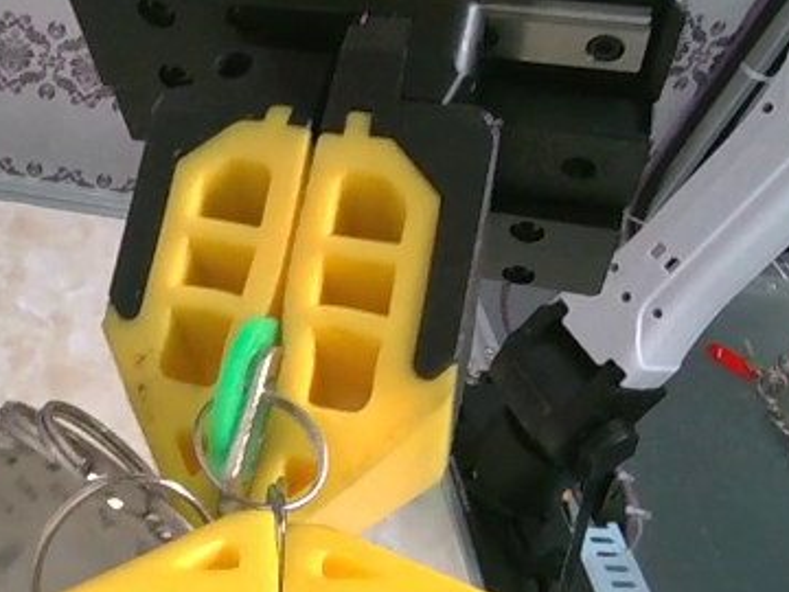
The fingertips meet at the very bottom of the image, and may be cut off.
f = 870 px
move to the key at pixel (242, 382) in tool frame	Left by 0 inches, then up by 0 inches, then forward by 1 inch.
